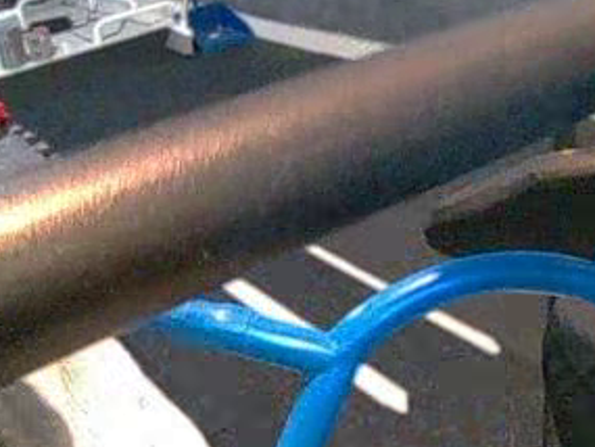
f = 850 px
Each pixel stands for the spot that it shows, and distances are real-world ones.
Measure the straight-line distance from the spot at (278,178) to the spot at (360,67).
Answer: around 0.017 m
From where this photo was taken, how far away is the spot at (247,182)?
Answer: around 0.075 m
How far away does the spot at (278,178) sit from the point where this was shot?
Answer: around 0.077 m
